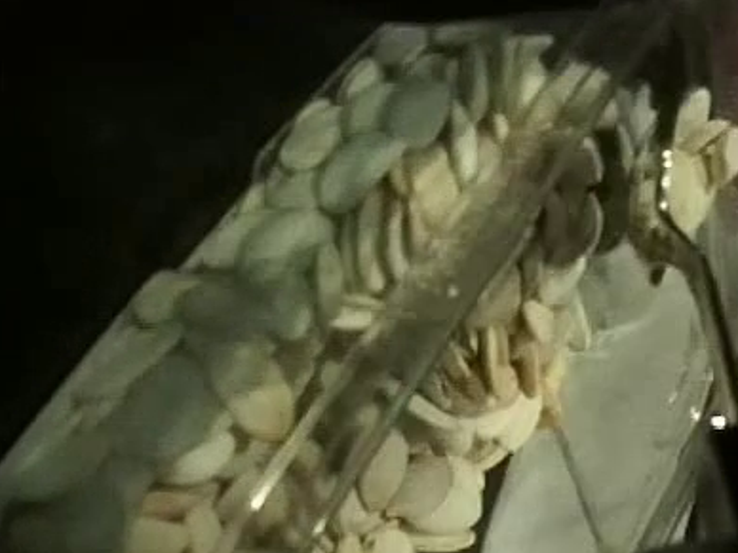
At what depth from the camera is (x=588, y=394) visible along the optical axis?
0.41 metres

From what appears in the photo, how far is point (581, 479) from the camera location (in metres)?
0.42

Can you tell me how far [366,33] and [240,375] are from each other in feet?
0.29

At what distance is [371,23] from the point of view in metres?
0.28

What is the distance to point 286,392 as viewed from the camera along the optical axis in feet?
0.74

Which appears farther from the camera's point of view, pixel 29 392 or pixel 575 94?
pixel 575 94

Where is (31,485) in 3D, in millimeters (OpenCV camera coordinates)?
(-50, 31, 212)

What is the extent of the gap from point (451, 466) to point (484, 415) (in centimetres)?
1.3

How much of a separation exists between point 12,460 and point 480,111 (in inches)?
4.02

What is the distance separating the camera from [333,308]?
0.23 metres

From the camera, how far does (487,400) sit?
0.988 ft

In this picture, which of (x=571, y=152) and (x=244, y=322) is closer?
(x=244, y=322)

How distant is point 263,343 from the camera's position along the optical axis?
8.83 inches

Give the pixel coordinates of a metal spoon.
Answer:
(714, 327)

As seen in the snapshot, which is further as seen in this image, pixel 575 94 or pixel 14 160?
pixel 575 94

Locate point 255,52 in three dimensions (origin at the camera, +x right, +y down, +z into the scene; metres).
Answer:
(-0.019, -0.039, 0.252)

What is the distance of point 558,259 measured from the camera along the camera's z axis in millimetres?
296
